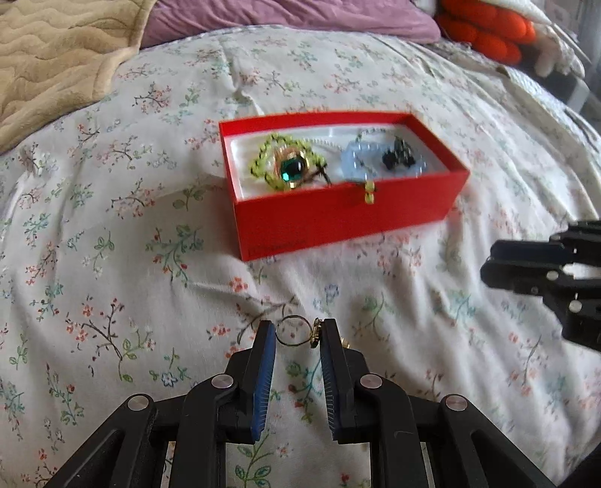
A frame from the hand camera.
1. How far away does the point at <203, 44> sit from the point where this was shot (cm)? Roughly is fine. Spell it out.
Thirty-four centimetres
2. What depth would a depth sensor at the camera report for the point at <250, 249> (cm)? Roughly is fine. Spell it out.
Eighteen centimetres
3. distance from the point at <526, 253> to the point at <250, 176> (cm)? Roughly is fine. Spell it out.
Nineteen centimetres
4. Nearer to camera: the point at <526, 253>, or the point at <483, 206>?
The point at <526, 253>
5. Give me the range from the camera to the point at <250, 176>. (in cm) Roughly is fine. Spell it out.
Eighteen centimetres
